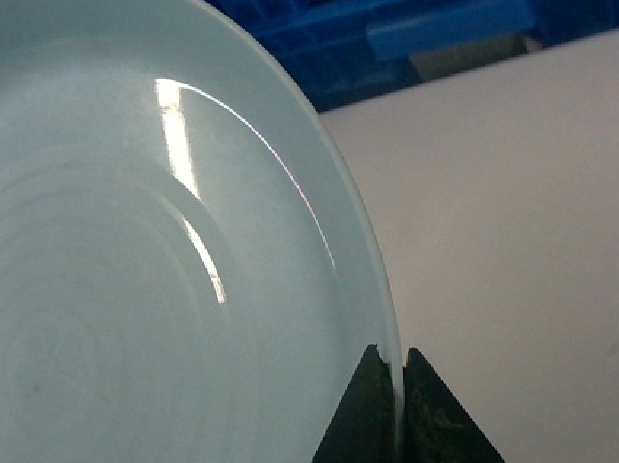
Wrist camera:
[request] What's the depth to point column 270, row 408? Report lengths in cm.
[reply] Depth: 11.6 cm.
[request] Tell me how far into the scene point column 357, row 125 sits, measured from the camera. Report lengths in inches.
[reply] Point column 357, row 125 sits about 15.3 in away.
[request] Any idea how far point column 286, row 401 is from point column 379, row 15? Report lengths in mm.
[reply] Just about 310 mm.
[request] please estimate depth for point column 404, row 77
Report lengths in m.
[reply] That's 0.427 m.
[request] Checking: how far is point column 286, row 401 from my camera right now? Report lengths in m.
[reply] 0.114 m or so.
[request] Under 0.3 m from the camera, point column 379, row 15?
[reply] no
